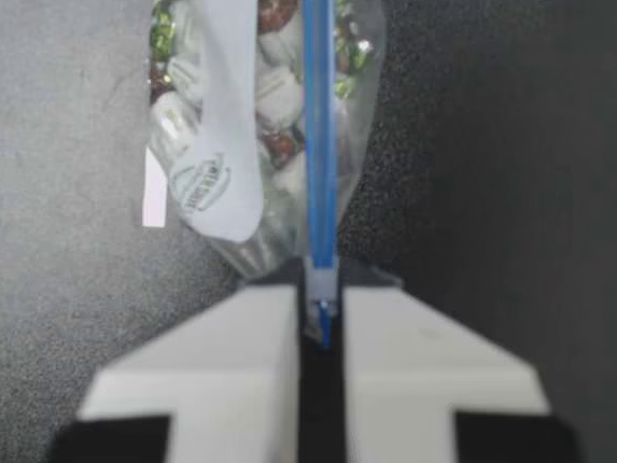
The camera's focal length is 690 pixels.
Operator: What's the camera's distance to the spot at (x=428, y=108)? Reply in plain English.
Robot: Somewhere near 25.3 cm.
Operator: What's the camera's distance to the spot at (x=410, y=71)? Reply in plain English.
Robot: Somewhere near 25.2 cm.
Operator: What's the camera's distance to the spot at (x=442, y=57)? Reply in plain English.
Robot: Somewhere near 25.4 cm.
